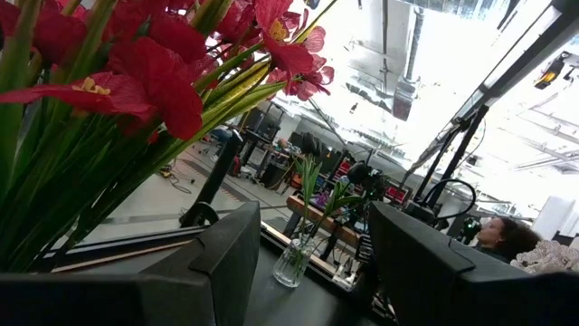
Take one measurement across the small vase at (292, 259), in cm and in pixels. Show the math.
Real size ≈ 6.4 cm
Endpoints: (281, 255), (307, 265)
Size in pixels = √((307 - 281)² + (265 - 255)²) = 28 px
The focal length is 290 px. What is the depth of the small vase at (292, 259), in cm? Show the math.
Depth = focal length × real size / size in pixels = 290 × 6.4 / 28 = 66.3 cm
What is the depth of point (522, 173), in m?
4.64
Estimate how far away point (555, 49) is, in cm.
172.5
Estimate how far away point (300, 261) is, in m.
0.65
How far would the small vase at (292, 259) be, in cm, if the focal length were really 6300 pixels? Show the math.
Depth = focal length × real size / size in pixels = 6300 × 6.4 / 28 = 1440.0 cm
